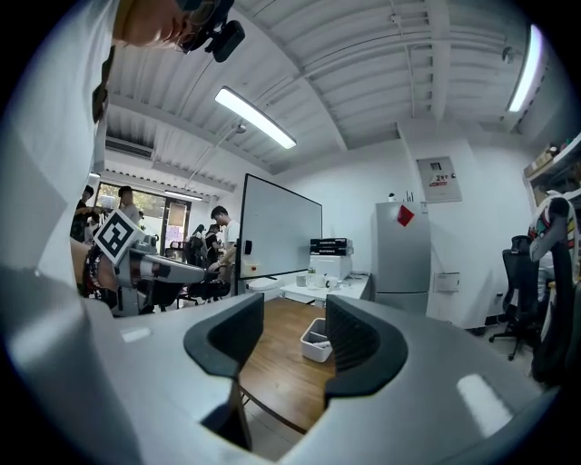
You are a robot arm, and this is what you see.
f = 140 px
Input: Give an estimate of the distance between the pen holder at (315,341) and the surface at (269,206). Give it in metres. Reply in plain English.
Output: roughly 1.10 metres
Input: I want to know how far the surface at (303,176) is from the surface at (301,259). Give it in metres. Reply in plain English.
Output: It's about 1.71 metres.
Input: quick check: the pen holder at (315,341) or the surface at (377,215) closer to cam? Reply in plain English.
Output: the pen holder at (315,341)
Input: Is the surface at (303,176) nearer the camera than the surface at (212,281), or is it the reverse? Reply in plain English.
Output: That's the surface at (212,281).
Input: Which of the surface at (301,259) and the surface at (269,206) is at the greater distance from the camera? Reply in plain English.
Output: The more distant is the surface at (301,259).
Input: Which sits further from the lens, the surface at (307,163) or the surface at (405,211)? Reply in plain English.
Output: the surface at (307,163)
